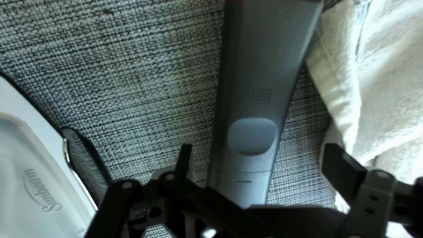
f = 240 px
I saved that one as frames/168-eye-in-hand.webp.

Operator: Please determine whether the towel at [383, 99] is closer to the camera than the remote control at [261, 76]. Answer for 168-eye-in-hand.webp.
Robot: No
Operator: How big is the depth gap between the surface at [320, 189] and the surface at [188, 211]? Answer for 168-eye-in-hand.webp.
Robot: About 4.9 in
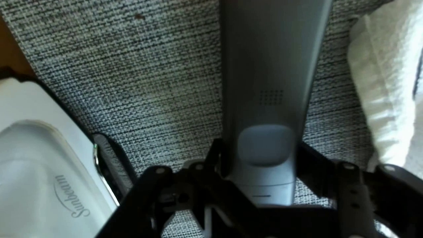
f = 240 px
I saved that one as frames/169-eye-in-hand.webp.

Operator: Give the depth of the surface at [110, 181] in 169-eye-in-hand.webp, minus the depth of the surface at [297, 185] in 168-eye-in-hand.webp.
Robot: -1.9 in
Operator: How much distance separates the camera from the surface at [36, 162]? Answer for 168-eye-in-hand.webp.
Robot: About 5.3 in
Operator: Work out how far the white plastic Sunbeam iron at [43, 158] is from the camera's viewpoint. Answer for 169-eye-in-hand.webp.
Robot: About 5.1 in
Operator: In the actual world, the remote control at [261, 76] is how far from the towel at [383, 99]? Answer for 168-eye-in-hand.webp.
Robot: About 3.9 in
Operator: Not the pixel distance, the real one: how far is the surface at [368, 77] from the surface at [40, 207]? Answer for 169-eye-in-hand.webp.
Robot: About 7.5 in
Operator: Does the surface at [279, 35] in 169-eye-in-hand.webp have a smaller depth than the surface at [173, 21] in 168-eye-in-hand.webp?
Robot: Yes
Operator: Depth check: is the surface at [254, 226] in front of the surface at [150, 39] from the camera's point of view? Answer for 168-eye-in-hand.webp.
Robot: Yes
